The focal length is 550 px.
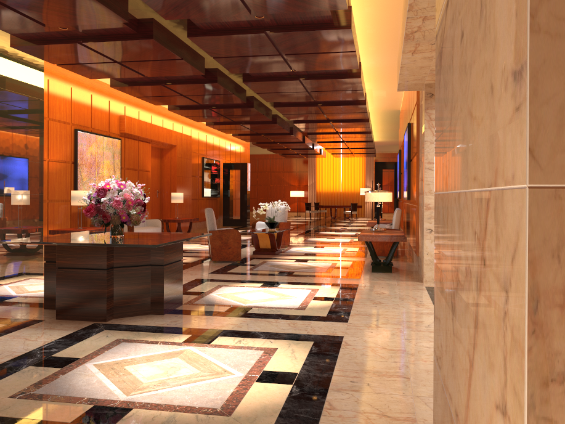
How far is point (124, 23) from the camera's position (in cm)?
692

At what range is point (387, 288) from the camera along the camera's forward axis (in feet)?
23.2

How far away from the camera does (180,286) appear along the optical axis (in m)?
5.84

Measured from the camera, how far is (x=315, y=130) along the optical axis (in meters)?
17.2

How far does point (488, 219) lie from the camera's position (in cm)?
98

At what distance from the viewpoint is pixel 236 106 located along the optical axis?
1302 centimetres

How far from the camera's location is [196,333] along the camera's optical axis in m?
4.72

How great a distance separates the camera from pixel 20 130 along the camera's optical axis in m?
9.66

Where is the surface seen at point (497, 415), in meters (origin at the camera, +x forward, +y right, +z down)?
(0.90, 0.35, 0.33)

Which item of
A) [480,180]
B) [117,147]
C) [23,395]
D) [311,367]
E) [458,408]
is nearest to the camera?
[480,180]

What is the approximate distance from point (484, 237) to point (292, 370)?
2.91 m

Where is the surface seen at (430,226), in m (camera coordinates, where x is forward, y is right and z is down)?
(7.48, 2.02, 0.20)

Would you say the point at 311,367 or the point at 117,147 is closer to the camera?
the point at 311,367

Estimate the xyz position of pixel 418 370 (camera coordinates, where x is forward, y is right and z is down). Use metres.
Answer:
(3.76, 0.92, 1.08)

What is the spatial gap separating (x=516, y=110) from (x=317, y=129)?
1632cm

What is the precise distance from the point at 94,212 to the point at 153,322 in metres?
1.30

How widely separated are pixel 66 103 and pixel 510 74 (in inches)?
454

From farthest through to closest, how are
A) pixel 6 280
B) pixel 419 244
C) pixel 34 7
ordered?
pixel 419 244 → pixel 6 280 → pixel 34 7

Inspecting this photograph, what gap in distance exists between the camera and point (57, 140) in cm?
1085

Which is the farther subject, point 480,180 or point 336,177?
point 336,177

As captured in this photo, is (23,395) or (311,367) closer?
(23,395)

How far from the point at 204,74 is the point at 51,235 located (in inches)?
179

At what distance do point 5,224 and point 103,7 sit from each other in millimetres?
4974
